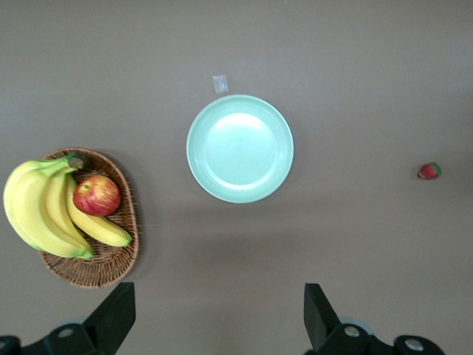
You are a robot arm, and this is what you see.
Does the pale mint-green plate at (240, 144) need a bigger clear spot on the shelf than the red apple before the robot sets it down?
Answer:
yes
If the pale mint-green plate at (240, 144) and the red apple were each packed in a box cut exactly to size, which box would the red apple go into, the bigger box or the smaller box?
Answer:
the smaller box
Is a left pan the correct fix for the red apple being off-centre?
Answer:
yes
